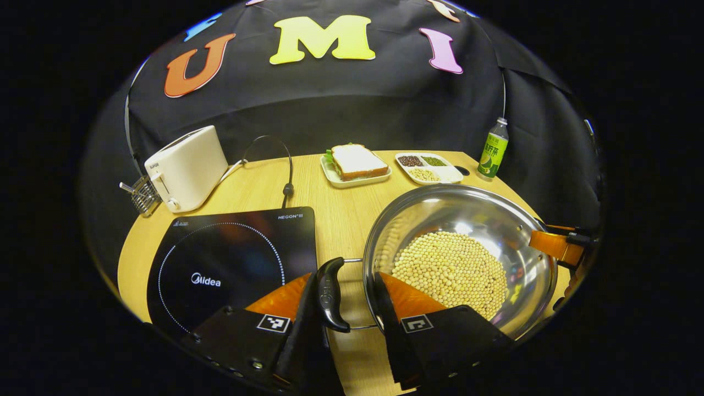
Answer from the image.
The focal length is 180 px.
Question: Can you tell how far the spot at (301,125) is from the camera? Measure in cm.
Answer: 50.7cm

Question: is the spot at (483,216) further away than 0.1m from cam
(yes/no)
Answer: yes

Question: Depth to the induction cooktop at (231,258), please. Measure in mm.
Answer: 156mm

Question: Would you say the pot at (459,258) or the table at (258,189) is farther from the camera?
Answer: the table

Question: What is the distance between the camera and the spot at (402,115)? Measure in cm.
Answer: 52.7cm

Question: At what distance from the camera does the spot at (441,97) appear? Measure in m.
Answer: 0.492m

